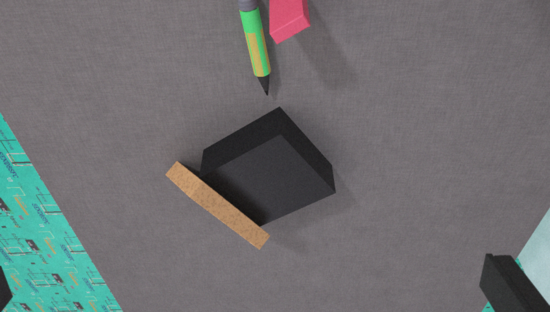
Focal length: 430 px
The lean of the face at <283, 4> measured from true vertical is 0 degrees.
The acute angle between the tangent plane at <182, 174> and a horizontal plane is 90 degrees.
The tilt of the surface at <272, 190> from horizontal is 0 degrees.
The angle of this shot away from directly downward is 45 degrees.
